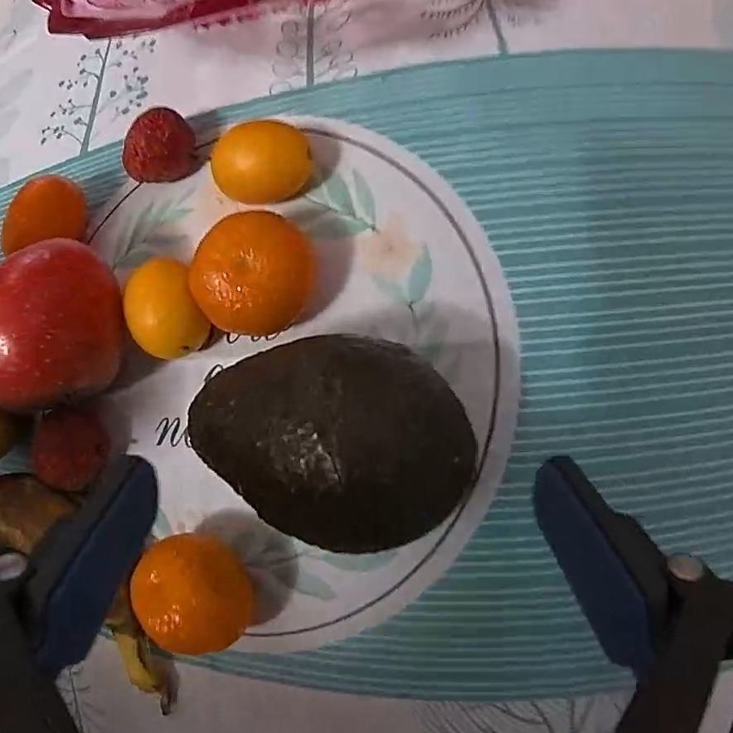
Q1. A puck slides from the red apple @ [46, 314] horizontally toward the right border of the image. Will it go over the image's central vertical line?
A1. yes

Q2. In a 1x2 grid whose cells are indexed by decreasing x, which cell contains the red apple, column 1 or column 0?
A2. column 1

